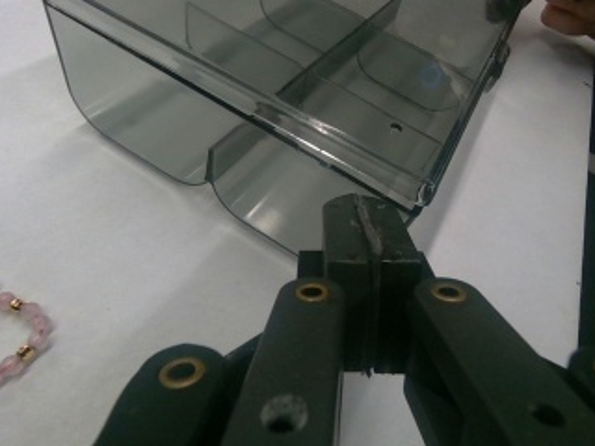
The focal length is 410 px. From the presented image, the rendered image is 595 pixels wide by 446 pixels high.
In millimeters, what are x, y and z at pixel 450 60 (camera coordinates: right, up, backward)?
(96, 101, -247)

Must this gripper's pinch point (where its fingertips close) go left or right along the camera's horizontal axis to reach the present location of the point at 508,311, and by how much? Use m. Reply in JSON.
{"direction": "right", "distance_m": 0.064}

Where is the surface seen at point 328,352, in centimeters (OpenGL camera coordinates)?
(0.5, -1.9, -5.9)

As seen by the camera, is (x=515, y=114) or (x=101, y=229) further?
(x=515, y=114)

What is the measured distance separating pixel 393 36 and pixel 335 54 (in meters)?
0.052

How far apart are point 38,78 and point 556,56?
13.31 inches

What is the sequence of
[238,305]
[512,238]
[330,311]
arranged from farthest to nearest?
[512,238]
[238,305]
[330,311]

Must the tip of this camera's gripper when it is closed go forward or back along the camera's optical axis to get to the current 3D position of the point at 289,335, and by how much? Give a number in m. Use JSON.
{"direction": "back", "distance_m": 0.049}

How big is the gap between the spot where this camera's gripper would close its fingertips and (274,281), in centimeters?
3.5

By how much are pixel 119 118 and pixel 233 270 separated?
6.8 centimetres

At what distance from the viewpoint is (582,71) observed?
29.5cm

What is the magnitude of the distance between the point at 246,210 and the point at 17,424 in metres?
0.086

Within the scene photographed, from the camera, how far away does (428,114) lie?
0.684 ft

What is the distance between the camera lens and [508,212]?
18.0 centimetres

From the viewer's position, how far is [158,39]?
4.55 inches

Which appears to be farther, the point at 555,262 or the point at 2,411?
the point at 555,262

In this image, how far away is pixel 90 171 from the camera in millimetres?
143

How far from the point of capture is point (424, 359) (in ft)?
0.231

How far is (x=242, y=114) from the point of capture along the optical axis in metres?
0.113

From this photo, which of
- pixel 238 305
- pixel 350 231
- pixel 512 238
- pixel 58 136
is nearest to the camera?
pixel 350 231

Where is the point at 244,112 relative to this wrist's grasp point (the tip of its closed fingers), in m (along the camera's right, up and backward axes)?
(-0.029, 0.033, -0.001)

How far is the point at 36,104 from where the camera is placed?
0.156 metres

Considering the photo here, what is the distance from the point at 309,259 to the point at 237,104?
49 mm

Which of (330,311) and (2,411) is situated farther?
(2,411)

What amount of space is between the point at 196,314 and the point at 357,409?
0.055m

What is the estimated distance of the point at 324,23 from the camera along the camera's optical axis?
236mm

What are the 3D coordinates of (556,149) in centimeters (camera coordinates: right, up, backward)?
(14.7, 4.2, -22.1)
